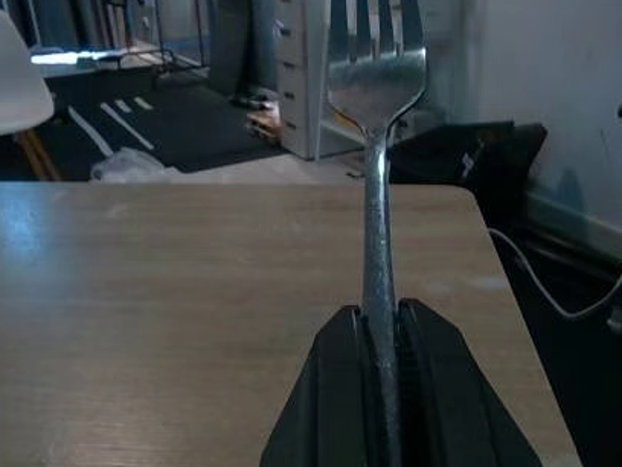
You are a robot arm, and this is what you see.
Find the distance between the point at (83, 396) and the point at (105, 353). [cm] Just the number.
4
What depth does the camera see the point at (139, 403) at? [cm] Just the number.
35
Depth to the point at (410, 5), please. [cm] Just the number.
15
